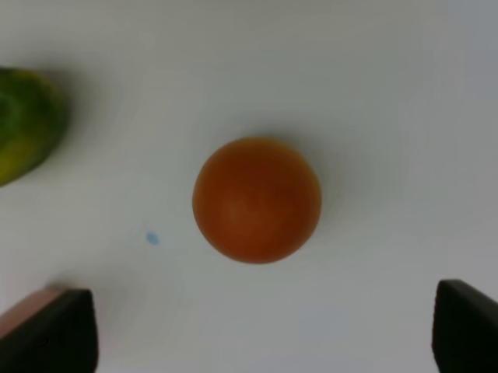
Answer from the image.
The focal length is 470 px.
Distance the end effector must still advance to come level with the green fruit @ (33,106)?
Roughly 5.1 in ahead of the tips.
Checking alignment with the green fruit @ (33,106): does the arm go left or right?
left
